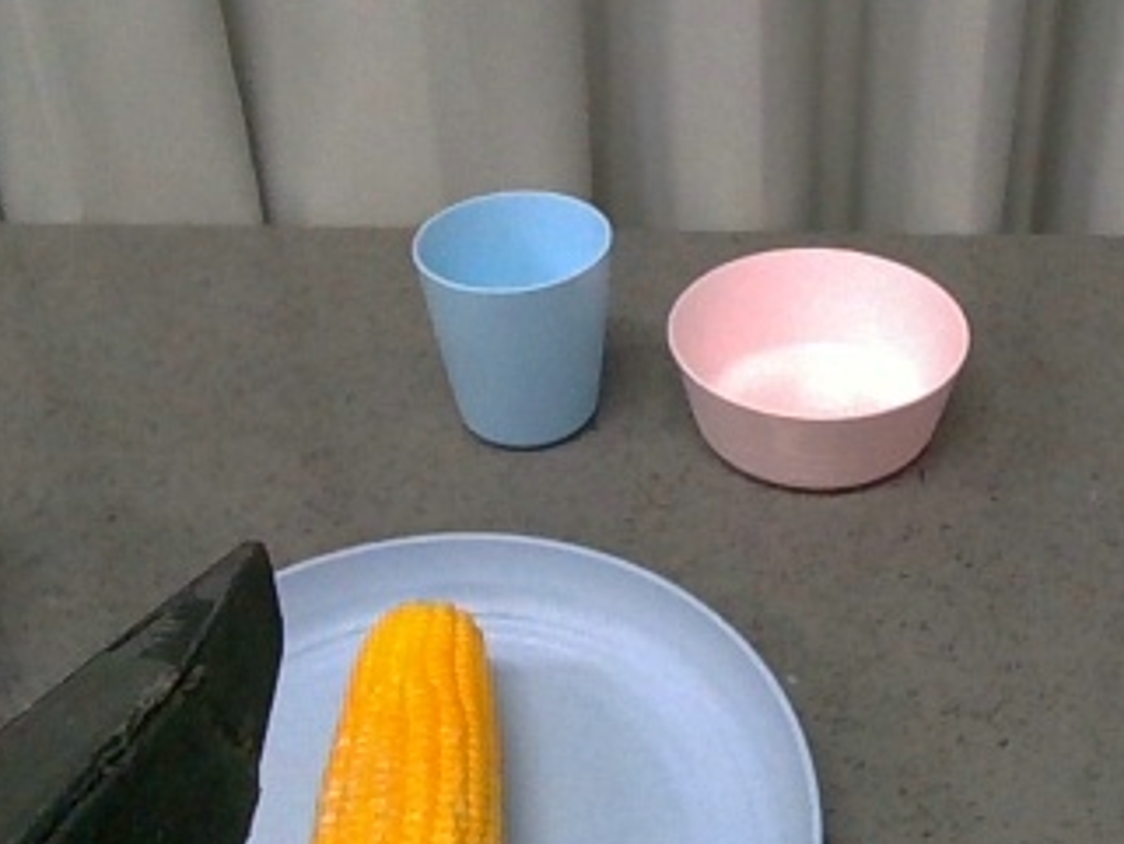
Does the pink bowl at (821, 355) come before or after the image centre in a left-to-right scan?
=> After
I want a half-size crop that excludes the pink bowl at (821, 355). Which half do I discard, right or left?
=> Right
